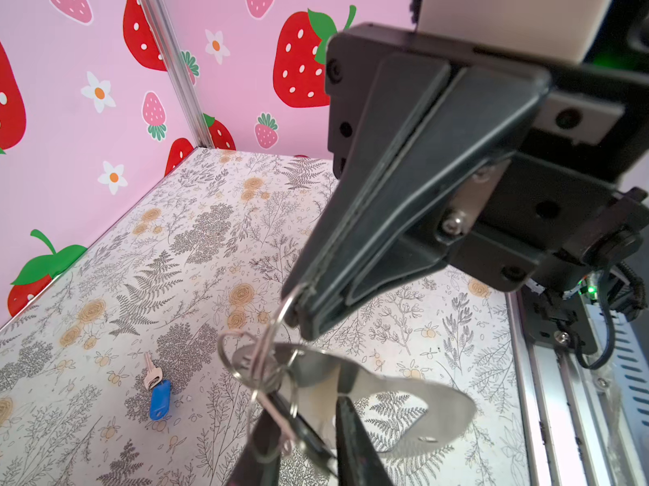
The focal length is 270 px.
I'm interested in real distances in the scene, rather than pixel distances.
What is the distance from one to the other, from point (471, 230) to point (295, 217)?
1.417ft

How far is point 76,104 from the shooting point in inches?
19.09

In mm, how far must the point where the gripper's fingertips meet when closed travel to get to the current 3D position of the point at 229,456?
263

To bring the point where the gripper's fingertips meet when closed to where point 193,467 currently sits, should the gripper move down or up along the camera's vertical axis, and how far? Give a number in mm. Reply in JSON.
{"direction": "down", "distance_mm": 167}

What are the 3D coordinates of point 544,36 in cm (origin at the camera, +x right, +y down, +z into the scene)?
(6.2, -5.4, 8.3)

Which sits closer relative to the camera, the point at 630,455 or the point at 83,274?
the point at 630,455

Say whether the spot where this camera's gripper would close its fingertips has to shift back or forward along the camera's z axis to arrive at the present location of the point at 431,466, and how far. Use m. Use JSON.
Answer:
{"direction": "forward", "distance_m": 0.177}

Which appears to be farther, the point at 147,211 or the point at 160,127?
the point at 160,127

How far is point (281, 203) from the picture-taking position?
1.828 feet

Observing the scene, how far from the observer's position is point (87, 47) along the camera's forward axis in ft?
1.612

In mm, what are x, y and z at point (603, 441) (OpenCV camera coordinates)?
(277, 184, 277)

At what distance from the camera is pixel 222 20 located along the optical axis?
0.582 metres

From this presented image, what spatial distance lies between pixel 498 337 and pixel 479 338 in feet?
0.078

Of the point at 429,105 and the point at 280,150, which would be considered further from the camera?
the point at 280,150

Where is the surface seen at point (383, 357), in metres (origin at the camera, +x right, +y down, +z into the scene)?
(0.073, 0.136, 0.342)

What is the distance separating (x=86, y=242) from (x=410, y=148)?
677 millimetres

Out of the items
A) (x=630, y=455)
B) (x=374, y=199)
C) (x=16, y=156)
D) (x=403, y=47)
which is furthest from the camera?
(x=16, y=156)

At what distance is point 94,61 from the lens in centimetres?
50.7

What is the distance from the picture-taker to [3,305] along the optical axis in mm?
414

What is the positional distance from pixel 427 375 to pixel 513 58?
0.318 metres

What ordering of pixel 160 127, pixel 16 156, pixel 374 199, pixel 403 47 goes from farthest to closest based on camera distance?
pixel 160 127 > pixel 16 156 > pixel 403 47 > pixel 374 199

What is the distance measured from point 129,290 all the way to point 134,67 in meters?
0.462

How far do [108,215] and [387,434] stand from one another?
2.118ft

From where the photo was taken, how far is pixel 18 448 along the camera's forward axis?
0.941 ft

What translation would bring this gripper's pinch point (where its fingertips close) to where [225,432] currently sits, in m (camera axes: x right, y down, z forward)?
(-0.106, 0.144, 0.200)

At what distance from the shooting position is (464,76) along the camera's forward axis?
0.259 ft

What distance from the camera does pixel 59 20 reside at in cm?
44.9
